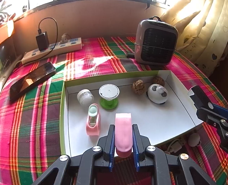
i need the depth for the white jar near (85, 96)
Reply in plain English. 0.178 m or so.
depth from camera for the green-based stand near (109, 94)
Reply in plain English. It's about 0.173 m away.
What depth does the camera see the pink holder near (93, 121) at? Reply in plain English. 0.152 m or so.
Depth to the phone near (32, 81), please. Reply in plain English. Its depth is about 0.227 m.
